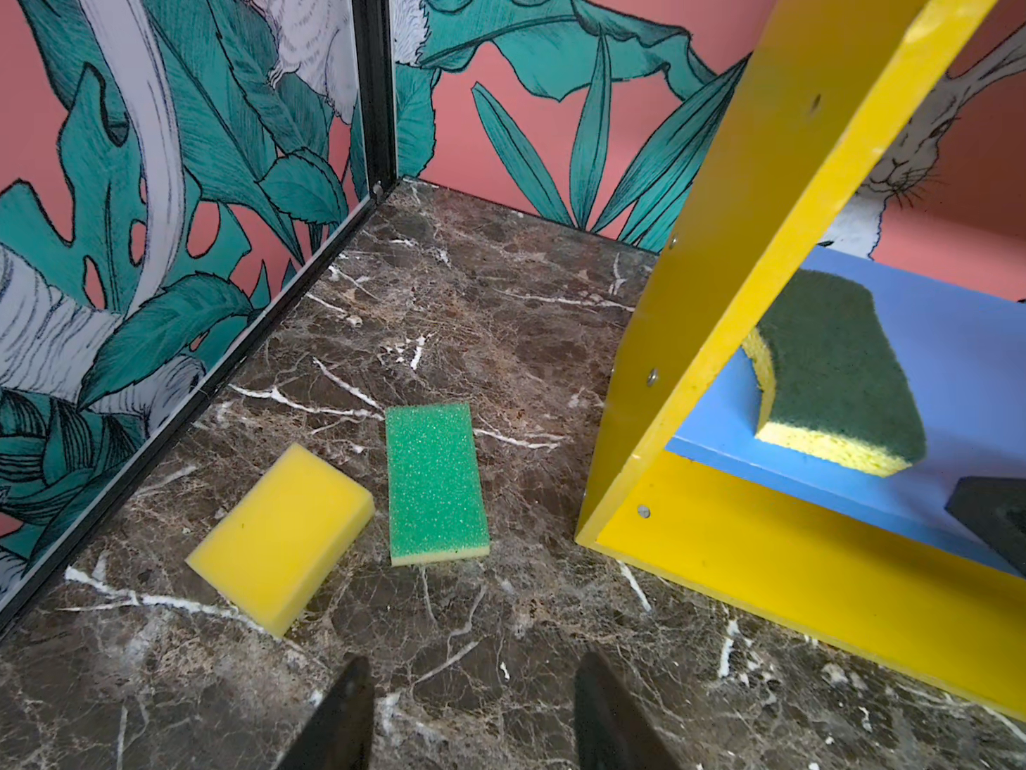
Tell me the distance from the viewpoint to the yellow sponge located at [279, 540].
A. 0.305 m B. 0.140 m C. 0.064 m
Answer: A.
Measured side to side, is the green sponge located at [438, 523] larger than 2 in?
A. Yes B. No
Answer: A.
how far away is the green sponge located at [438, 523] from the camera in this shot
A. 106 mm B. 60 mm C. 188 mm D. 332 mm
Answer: D.
